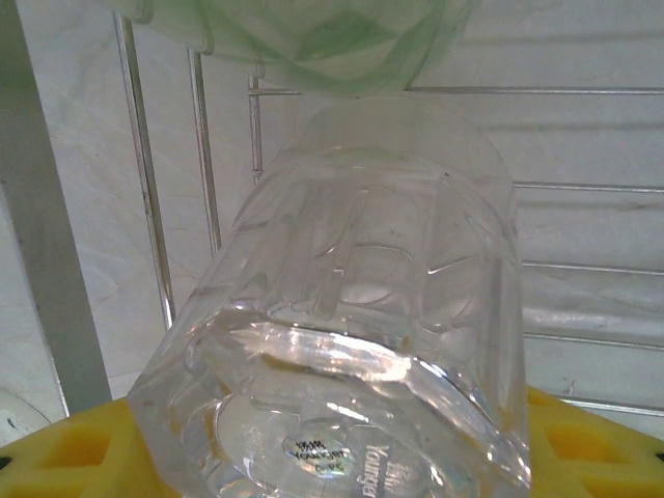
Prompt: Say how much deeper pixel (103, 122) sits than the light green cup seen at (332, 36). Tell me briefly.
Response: About 3.3 cm further away.

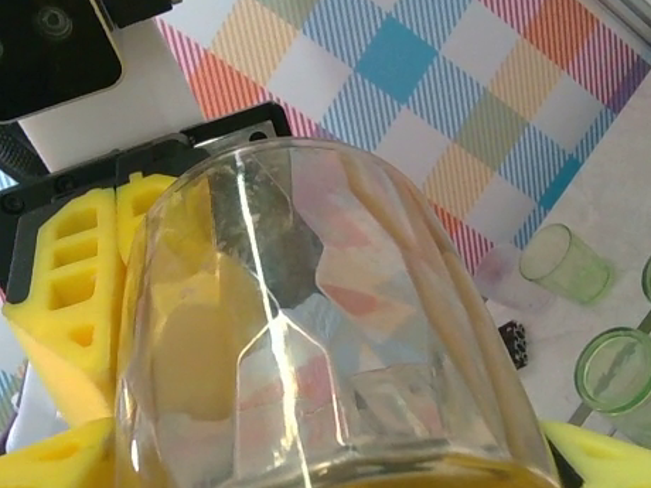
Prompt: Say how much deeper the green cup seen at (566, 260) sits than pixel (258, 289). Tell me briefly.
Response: About 52.0 cm further away.

